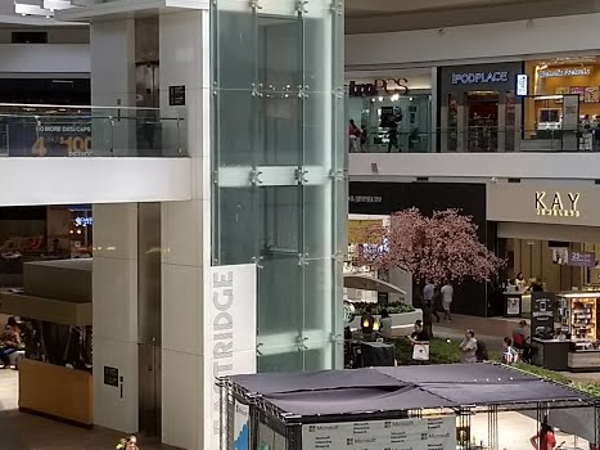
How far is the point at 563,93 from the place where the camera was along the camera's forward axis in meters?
38.7

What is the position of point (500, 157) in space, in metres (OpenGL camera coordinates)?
(5.19, 1.76, -32.56)

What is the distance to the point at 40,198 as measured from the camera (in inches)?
685

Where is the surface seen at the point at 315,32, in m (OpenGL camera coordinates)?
(0.24, 3.07, -19.80)

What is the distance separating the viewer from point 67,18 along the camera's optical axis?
20.7 m

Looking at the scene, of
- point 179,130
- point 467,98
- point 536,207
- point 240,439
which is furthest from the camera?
point 467,98

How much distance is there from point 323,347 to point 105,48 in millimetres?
6039

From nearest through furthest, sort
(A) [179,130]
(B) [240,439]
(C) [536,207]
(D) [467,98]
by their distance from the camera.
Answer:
1. (B) [240,439]
2. (A) [179,130]
3. (C) [536,207]
4. (D) [467,98]

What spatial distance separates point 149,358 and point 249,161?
3744 millimetres

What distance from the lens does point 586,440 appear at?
17.4 m

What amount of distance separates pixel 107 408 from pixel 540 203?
48.3 ft

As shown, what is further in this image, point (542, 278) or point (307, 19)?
point (542, 278)

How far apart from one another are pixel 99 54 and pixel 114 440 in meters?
6.34

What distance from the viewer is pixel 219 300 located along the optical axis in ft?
62.6

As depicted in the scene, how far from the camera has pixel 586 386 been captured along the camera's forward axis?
23.1 m

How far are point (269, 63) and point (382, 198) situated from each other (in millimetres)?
16398

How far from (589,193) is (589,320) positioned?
3.40m

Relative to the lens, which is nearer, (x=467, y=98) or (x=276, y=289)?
(x=276, y=289)

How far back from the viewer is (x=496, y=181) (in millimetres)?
32881

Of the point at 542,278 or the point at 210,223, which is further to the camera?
the point at 542,278

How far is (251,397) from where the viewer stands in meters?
14.7

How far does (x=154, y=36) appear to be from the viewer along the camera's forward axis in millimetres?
19447

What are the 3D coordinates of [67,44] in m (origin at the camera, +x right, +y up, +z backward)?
(-8.69, 6.75, -45.81)
